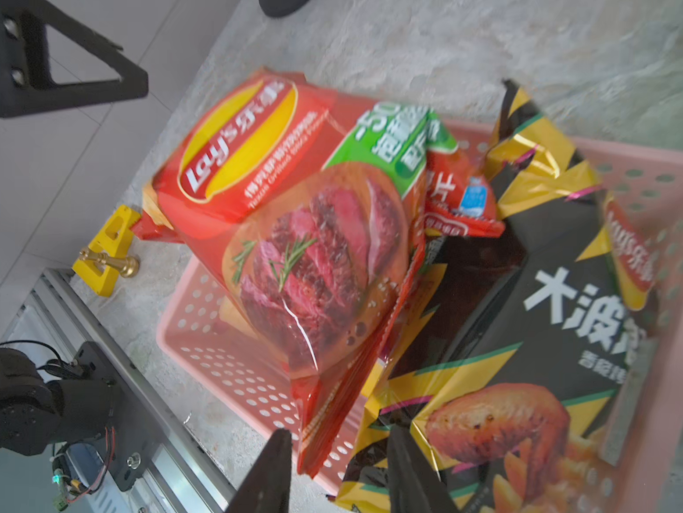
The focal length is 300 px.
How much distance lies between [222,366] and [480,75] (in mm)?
386

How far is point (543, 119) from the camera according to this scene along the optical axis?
0.148 meters

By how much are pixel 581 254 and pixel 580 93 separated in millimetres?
227

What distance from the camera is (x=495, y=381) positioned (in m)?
0.132

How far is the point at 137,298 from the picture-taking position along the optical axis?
428mm

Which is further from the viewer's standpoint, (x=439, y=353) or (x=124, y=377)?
(x=124, y=377)

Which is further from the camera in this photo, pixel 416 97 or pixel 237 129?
pixel 416 97

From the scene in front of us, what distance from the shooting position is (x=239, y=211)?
132mm

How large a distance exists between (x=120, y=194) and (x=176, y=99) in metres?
0.204

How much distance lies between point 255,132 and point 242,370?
224 mm

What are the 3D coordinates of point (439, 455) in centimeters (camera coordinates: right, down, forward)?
(4.4, 8.3, 12.9)

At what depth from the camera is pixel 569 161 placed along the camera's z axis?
0.143m

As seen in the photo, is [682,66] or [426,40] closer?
[682,66]

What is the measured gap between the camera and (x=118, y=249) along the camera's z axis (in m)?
0.457

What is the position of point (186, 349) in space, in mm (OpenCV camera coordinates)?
(-148, 83, 278)

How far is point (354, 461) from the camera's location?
0.470ft

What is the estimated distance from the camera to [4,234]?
479 mm

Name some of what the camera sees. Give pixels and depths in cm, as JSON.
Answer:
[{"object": "orange-red bag", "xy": [295, 231], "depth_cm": 11.8}]
